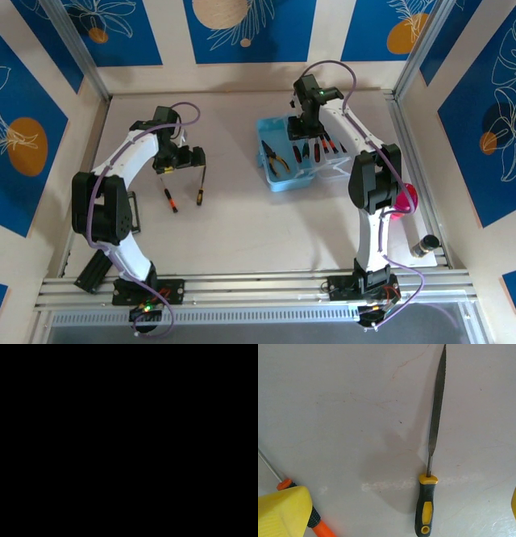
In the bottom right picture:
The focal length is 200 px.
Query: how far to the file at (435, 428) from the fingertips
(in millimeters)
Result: 92 mm
